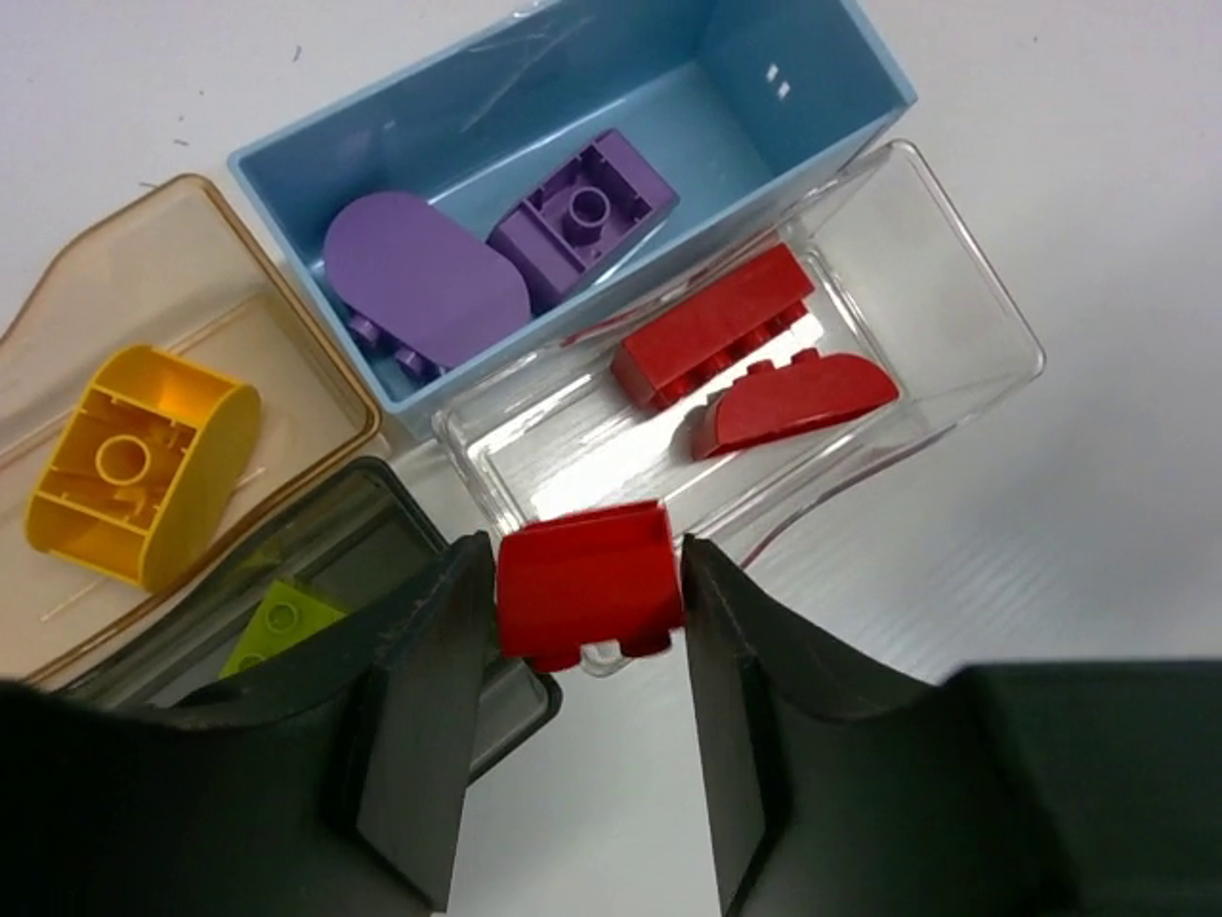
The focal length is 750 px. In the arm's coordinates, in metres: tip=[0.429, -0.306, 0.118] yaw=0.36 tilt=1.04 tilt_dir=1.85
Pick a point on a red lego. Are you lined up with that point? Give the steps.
Red lego: at (589, 589)
Spot straight below the gripper: (584, 552)
Offset right in the image ≈ 0.000 m
Offset up in the image ≈ -0.008 m
Image right, in the arm's axes = (cos(yaw), sin(yaw)) = (cos(0.36), sin(0.36)) = (0.936, 0.352)
Image up, in the arm's axes = (-sin(yaw), cos(yaw)) = (-0.352, 0.936)
Move = offset right × image right + offset up × image up = 0.000 × (0.936, 0.352) + (-0.008) × (-0.352, 0.936) = (0.003, -0.007) m
Goal = tip + move = (0.429, -0.306) + (0.003, -0.007) = (0.432, -0.313) m
Distance to move = √(0.003² + (-0.007)²) = 0.008 m
Lined up (within 0.02 m)? 0.008 < 0.02, so yes
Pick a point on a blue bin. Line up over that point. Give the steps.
Blue bin: at (812, 77)
Spot straight below the gripper: (584, 552)
Offset right in the image ≈ 0.075 m
Offset up in the image ≈ 0.147 m
Image right, in the arm's axes = (cos(yaw), sin(yaw)) = (cos(0.36), sin(0.36)) = (0.936, 0.352)
Image up, in the arm's axes = (-sin(yaw), cos(yaw)) = (-0.352, 0.936)
Move = offset right × image right + offset up × image up = 0.075 × (0.936, 0.352) + 0.147 × (-0.352, 0.936) = (0.018, 0.164) m
Goal = tip + move = (0.429, -0.306) + (0.018, 0.164) = (0.447, -0.142) m
Distance to move = √(0.018² + 0.164²) = 0.165 m
Lined up before moving (within 0.02 m)? 0.165 ≥ 0.02, so no
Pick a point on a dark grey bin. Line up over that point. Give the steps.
Dark grey bin: at (373, 516)
Spot straight below the gripper: (584, 552)
Offset right in the image ≈ -0.058 m
Offset up in the image ≈ 0.016 m
Image right, in the arm's axes = (cos(yaw), sin(yaw)) = (cos(0.36), sin(0.36)) = (0.936, 0.352)
Image up, in the arm's axes = (-sin(yaw), cos(yaw)) = (-0.352, 0.936)
Move = offset right × image right + offset up × image up = -0.058 × (0.936, 0.352) + 0.016 × (-0.352, 0.936) = (-0.060, -0.005) m
Goal = tip + move = (0.429, -0.306) + (-0.060, -0.005) = (0.369, -0.311) m
Distance to move = √((-0.060)² + (-0.005)²) = 0.060 m
Lined up before moving (within 0.02 m)? 0.060 ≥ 0.02, so no
